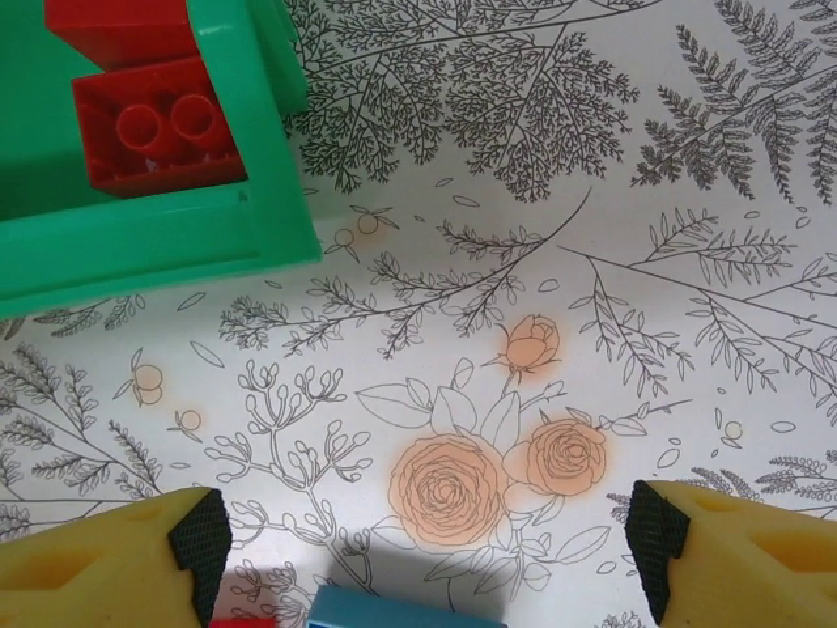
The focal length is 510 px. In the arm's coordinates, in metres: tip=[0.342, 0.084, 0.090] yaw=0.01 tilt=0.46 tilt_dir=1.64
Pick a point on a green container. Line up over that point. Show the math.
Green container: pixel (157, 242)
Where the gripper would land: (432, 425)
Offset right in the picture ≈ -0.069 m
Offset up in the picture ≈ 0.056 m
Picture right, in the arm's axes = (cos(yaw), sin(yaw)) = (cos(0.01), sin(0.01)) = (1.000, 0.010)
Picture up, in the arm's axes = (-sin(yaw), cos(yaw)) = (-0.010, 1.000)
Move = offset right · picture right + offset up · picture up = -0.069 · (1.000, 0.010) + 0.056 · (-0.010, 1.000) = (-0.070, 0.055) m
Goal = tip + move = (0.342, 0.084) + (-0.070, 0.055) = (0.272, 0.139) m
Length of the move = √((-0.070)² + 0.055²) = 0.089 m
Lined up before moving (within 0.02 m)? 0.089 ≥ 0.02, so no
